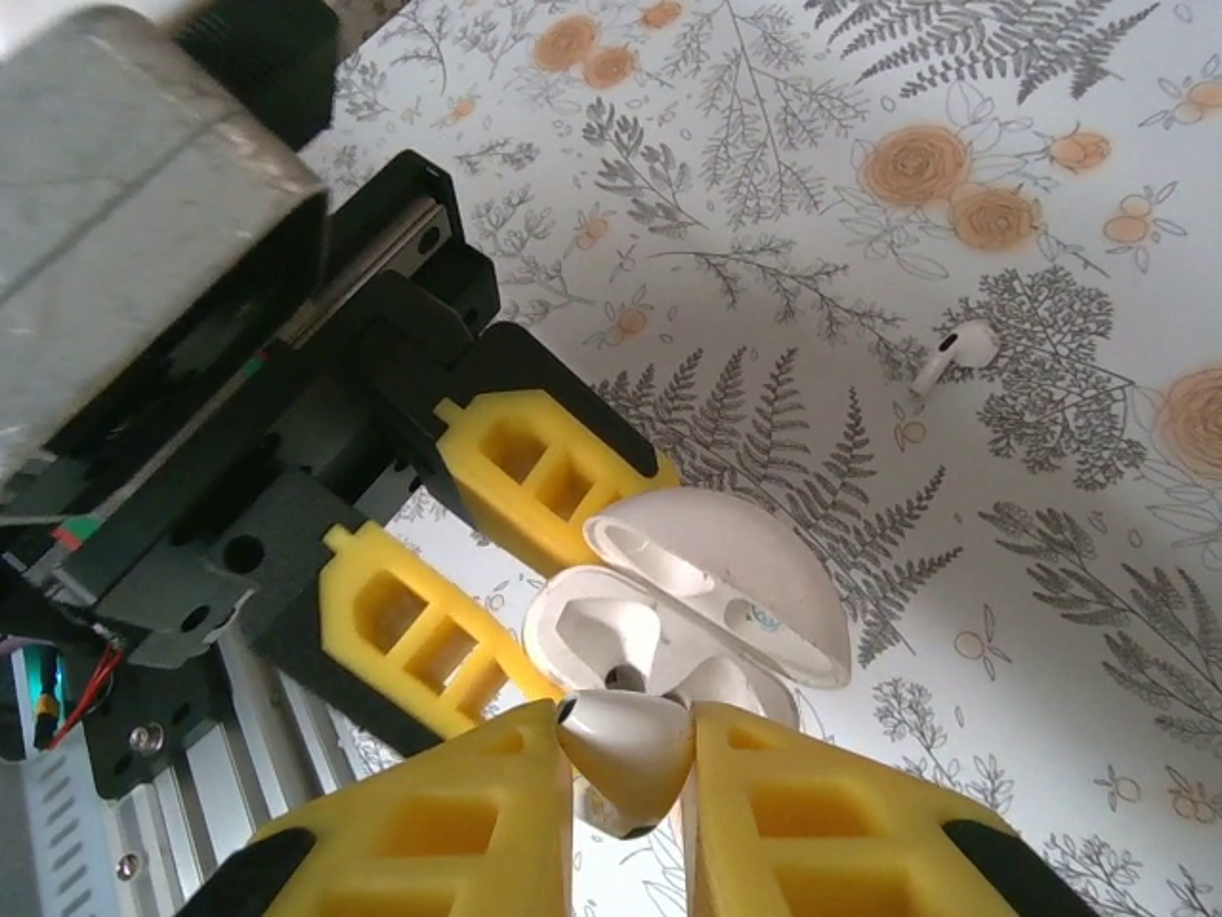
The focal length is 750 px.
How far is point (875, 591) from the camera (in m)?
0.244
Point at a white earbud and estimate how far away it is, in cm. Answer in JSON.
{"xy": [974, 344], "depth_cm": 25.1}
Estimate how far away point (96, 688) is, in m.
0.336
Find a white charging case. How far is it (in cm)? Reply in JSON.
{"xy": [711, 600], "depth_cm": 11.9}
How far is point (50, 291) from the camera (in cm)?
6.0
